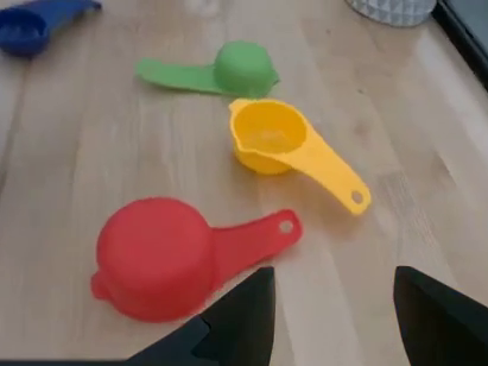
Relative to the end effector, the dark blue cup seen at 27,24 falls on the left.
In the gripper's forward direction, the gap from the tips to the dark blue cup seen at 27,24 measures 30 centimeters.
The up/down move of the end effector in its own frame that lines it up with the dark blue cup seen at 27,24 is 10 centimeters up.
